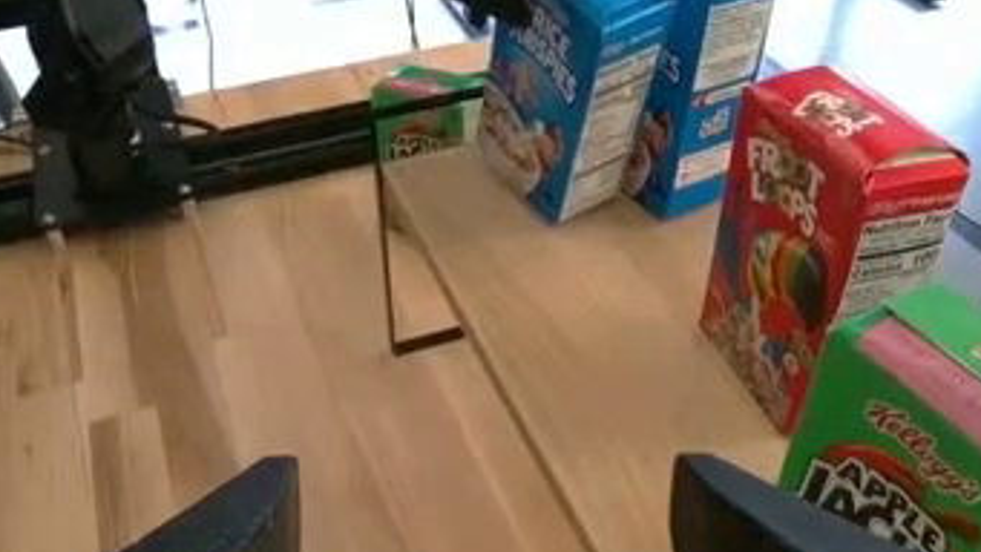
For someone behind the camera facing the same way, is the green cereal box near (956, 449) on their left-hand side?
no

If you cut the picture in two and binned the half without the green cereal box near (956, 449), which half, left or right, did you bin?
left

